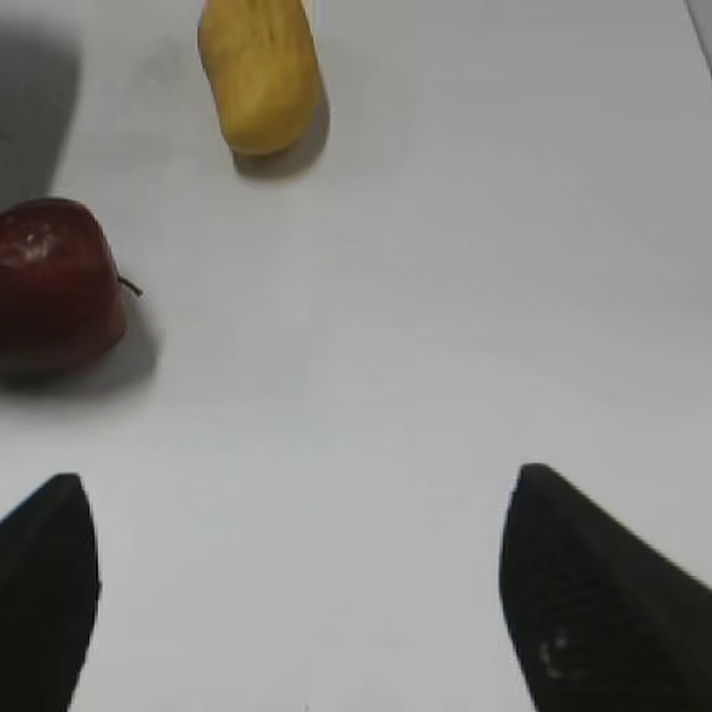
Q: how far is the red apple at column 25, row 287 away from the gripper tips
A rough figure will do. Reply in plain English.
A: Straight-line range from the fingertips to the red apple at column 25, row 287: 0.22 metres.
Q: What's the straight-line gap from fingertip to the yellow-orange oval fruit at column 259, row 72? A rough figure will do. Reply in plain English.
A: Distance from the fingertips to the yellow-orange oval fruit at column 259, row 72: 0.32 metres.
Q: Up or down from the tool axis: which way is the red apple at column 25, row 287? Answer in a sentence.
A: For pointing at the red apple at column 25, row 287, the required vertical shift in the tool frame is down.
